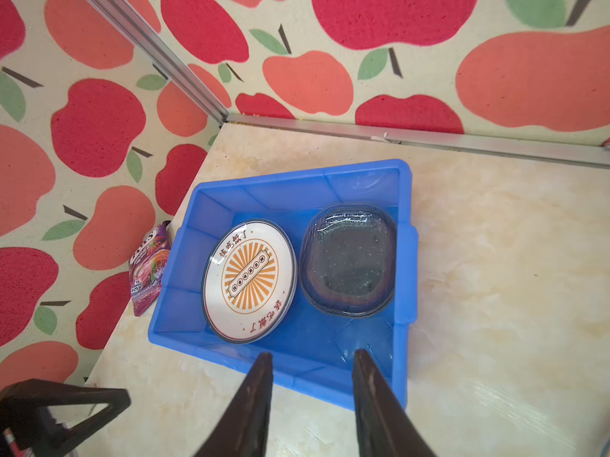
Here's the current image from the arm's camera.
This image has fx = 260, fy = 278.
Which way is the glossy sunburst plate at <250, 275> from the gripper, left or right? Left
How far is the blue plastic bin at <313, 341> from the end effector fingertips? No need to be exact. 0.29 meters
How far does the hand have to reach forward to get level with the glossy sunburst plate at <250, 275>? No need to be exact. 0.27 meters
